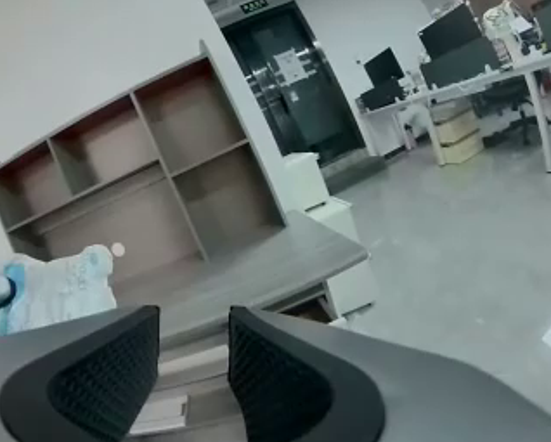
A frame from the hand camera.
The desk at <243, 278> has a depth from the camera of 0.57 m.
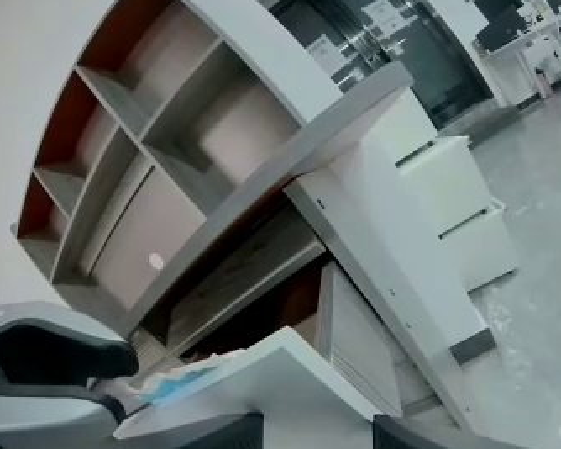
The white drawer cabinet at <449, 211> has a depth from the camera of 0.74 m.
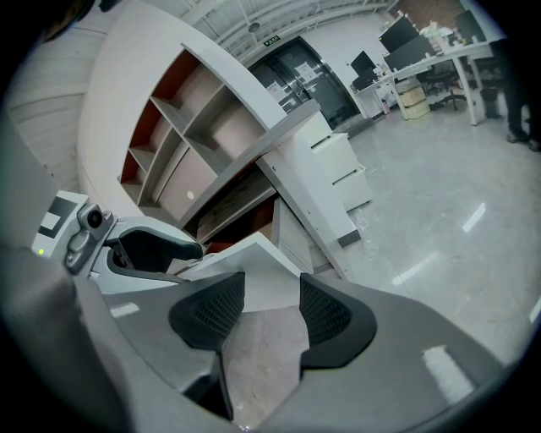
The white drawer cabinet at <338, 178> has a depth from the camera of 0.79 m.
